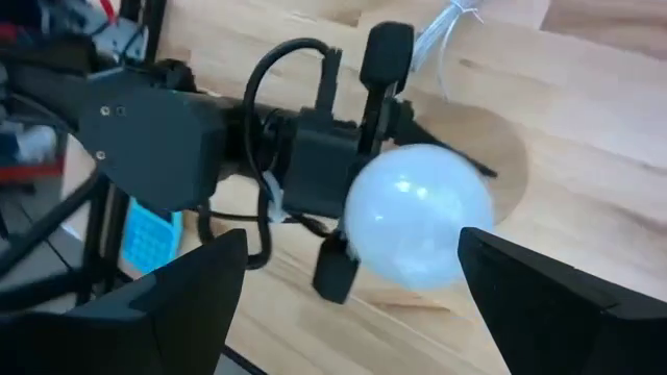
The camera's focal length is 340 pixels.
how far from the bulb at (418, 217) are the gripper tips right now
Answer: About 2.8 centimetres from the bulb at (418, 217).
